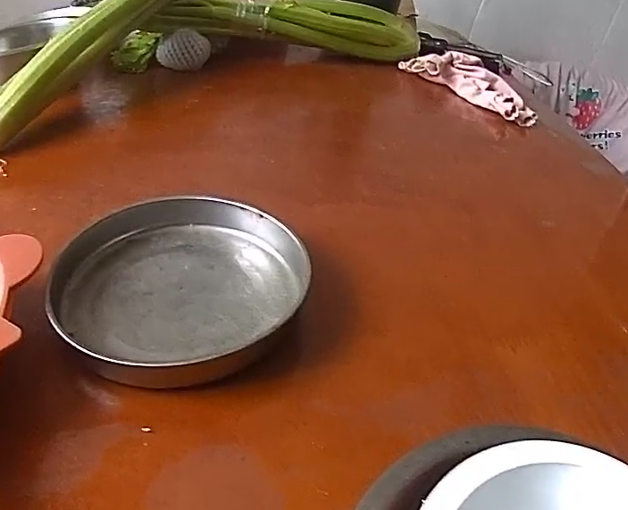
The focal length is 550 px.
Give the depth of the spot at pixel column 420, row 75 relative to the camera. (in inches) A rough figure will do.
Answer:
28
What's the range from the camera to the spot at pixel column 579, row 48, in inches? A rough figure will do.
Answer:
53
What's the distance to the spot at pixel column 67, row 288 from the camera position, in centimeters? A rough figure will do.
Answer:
28
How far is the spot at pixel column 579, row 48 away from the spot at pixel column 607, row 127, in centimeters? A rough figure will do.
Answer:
27
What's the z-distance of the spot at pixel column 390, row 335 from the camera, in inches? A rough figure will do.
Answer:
11
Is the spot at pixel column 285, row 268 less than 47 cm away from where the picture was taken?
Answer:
yes
